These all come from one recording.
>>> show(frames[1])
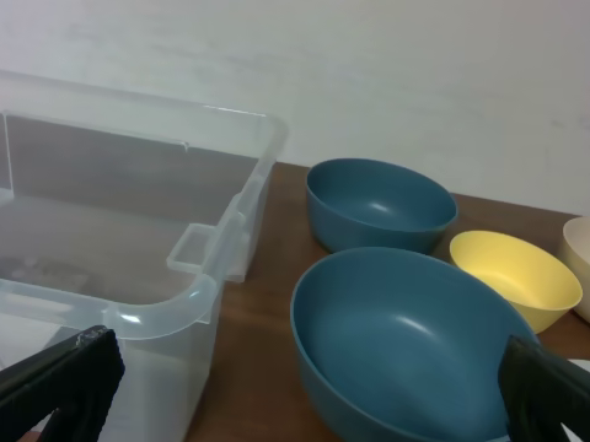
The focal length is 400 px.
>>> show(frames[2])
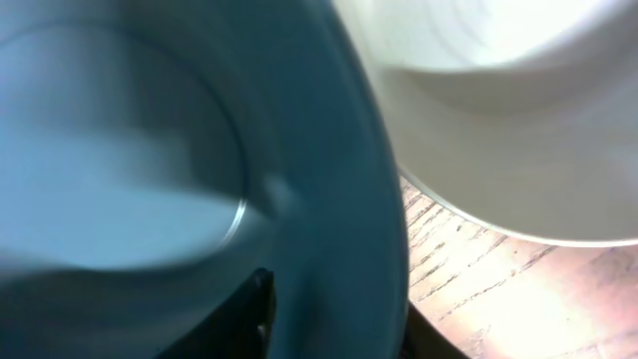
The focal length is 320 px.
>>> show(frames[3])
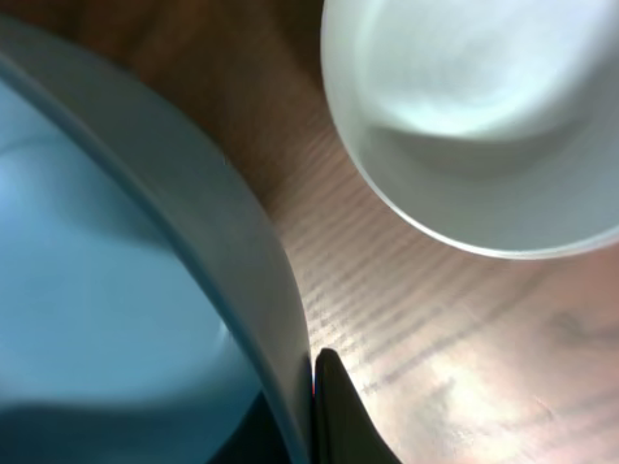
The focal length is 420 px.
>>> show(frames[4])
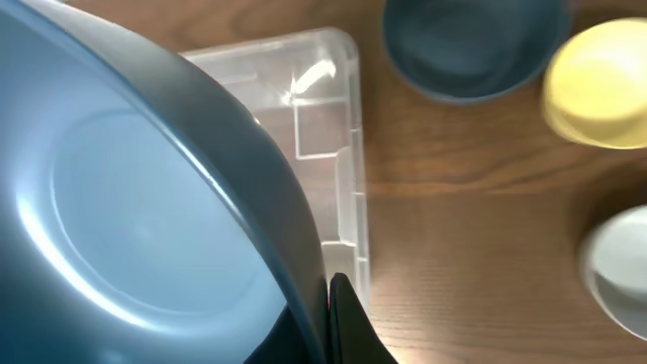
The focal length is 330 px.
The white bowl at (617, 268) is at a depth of 32.0 cm.
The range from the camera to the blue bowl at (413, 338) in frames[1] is 33.3 cm.
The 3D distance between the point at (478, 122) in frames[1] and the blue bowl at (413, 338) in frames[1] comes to 35.1 cm.
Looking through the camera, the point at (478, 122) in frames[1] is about 54.2 cm away.
